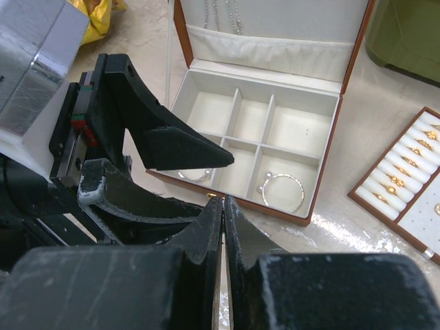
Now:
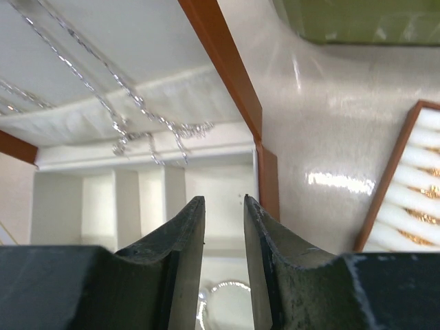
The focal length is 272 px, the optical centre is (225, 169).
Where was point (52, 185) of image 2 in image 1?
[189, 84]
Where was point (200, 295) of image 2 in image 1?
[261, 180]
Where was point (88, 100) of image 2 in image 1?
[269, 37]
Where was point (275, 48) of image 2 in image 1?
hidden
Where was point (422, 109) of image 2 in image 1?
[424, 112]
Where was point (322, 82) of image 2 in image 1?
[374, 85]
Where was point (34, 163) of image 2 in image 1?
[189, 65]
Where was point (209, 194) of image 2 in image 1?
[287, 124]
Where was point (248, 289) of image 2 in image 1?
[296, 181]
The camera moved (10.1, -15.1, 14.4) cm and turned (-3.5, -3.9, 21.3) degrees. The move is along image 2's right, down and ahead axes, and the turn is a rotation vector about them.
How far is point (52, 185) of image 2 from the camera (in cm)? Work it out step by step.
Match in image 1: (189, 84)
Lens distortion: small
Without the rotation = (189, 84) rotated by (3.5, 3.9, -21.3) degrees = (175, 83)
Shift in x = 175 - 52 = 123 px
Pixels from centre = 175 - 225 = -50 px
Depth = (focal length * move right - pixels from centre * move ahead) / shift = (272 * 10.1 - (-50) * 14.4) / 123 = (2747.2 - (-720)) / 123 = 3467.2 / 123 = 28.2 cm
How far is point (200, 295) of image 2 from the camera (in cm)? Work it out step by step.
Match in image 1: (261, 180)
Lens distortion: small
Without the rotation = (261, 180) rotated by (3.5, 3.9, -21.3) degrees = (278, 146)
Shift in y = 146 - 295 = -149 px
Pixels from centre = 146 - 169 = -23 px
Depth = (focal length * move down - pixels from centre * move ahead) / shift = (272 * (-15.1) - (-23) * 14.4) / (-149) = (-4107.2 - (-331.2)) / (-149) = -3776 / (-149) = 25.3 cm
